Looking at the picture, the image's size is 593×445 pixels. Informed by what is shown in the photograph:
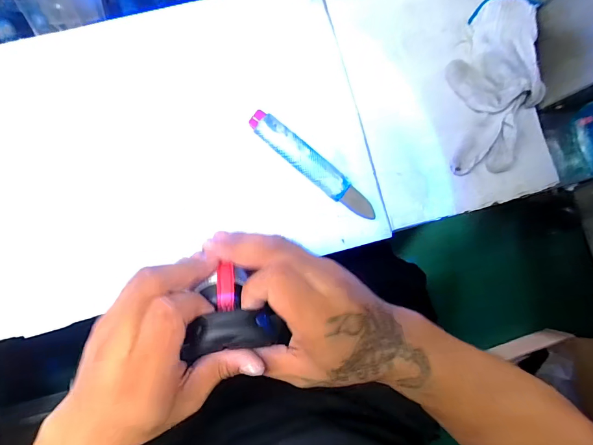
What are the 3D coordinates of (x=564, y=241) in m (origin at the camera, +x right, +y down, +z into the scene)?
(0.801, 0.063, 1.176)

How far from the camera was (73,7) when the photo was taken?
1.210 feet

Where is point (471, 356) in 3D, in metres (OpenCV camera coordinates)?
(0.139, 0.109, 0.301)

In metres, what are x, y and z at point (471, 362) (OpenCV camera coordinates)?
(0.139, 0.113, 0.299)

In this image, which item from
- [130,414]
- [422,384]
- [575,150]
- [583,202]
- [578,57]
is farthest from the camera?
[583,202]

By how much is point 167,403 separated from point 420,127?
37.2 centimetres

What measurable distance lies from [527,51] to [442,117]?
91mm

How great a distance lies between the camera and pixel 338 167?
1.313ft

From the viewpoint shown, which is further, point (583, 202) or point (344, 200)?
point (583, 202)

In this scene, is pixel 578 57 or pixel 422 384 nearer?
pixel 422 384

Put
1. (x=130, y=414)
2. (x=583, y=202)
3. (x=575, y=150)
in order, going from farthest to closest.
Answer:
(x=583, y=202) > (x=575, y=150) > (x=130, y=414)

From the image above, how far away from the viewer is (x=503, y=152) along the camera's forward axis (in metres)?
0.42

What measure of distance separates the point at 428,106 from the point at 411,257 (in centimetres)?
86.5

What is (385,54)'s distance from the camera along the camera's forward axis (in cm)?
43.3

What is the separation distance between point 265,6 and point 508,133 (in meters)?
0.29

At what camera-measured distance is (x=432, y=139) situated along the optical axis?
1.395 feet

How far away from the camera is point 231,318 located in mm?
247

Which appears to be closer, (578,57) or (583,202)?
(578,57)

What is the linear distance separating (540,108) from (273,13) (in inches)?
12.30

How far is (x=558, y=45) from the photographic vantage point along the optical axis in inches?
16.11

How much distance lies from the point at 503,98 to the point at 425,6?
13.5 centimetres

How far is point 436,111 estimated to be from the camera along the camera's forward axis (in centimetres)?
42.7

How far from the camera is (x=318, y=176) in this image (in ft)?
1.27
